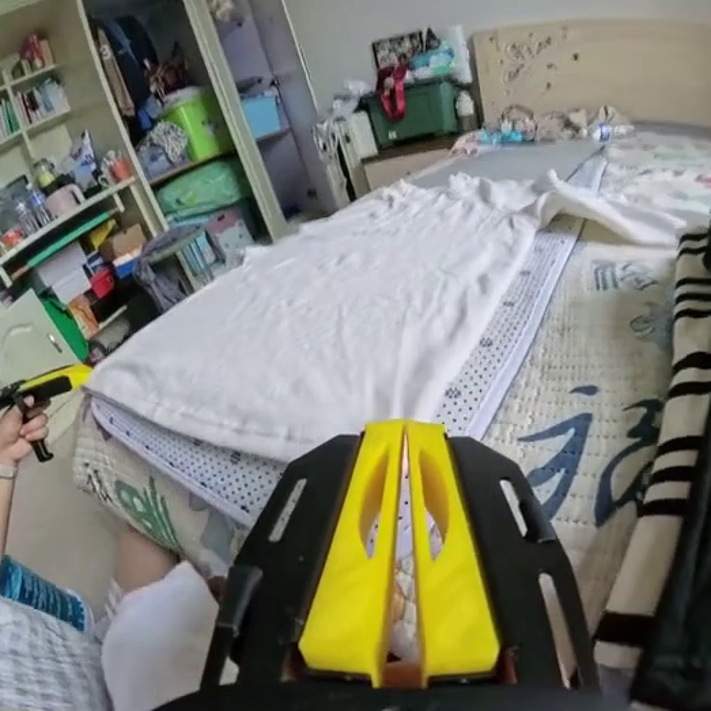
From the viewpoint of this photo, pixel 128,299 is 2.66 metres away.
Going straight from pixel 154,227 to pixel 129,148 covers 0.56 metres.
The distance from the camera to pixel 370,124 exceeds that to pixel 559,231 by 1.89 metres.
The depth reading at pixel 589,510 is 0.19 metres.
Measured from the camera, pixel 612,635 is 0.12 metres away.
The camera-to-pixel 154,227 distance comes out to 2.38 metres.
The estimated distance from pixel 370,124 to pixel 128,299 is 2.06 metres.
